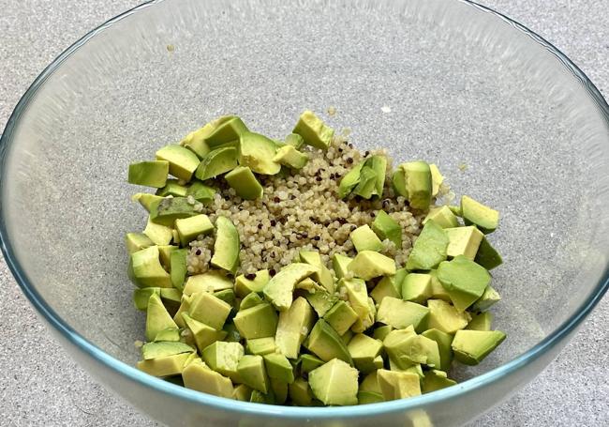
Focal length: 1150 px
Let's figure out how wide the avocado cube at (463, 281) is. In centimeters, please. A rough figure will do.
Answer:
Approximately 2cm
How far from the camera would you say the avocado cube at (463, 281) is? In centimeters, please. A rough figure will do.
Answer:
Approximately 48cm
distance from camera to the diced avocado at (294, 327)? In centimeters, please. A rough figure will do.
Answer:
Approximately 46cm
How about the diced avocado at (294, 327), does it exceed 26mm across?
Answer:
No
